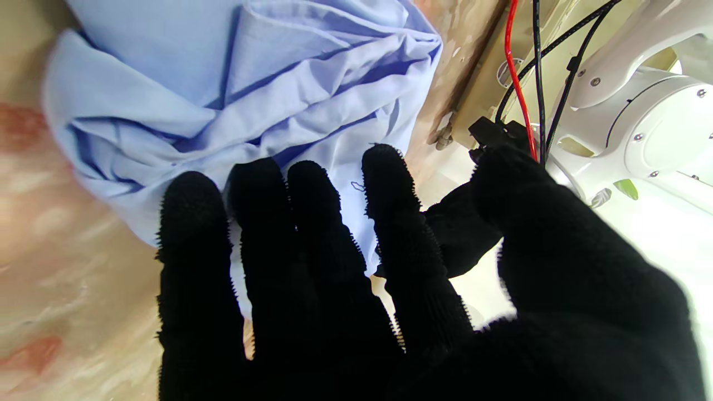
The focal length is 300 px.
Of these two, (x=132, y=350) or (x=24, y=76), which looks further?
(x=132, y=350)

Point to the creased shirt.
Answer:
(234, 89)

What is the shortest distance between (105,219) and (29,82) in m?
0.060

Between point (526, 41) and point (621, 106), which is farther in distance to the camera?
point (526, 41)

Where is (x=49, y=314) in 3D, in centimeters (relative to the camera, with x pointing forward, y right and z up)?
(12.8, -13.3, -4.9)

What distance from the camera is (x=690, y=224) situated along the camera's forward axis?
80.4 centimetres

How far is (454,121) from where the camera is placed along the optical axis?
1.688ft

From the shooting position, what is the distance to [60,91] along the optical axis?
8.0 centimetres

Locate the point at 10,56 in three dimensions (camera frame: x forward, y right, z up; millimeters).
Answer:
(78, -92, 38)

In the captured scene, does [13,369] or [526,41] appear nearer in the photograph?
[13,369]

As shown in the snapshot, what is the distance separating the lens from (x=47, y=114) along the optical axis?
0.277 feet

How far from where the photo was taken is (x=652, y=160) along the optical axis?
23.8cm

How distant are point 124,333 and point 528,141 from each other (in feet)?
1.100

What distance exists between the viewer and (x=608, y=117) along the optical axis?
0.244 meters

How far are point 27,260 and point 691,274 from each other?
3.530ft

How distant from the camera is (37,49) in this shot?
82mm

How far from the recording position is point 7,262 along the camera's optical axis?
0.104 m

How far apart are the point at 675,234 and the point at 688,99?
2.706ft
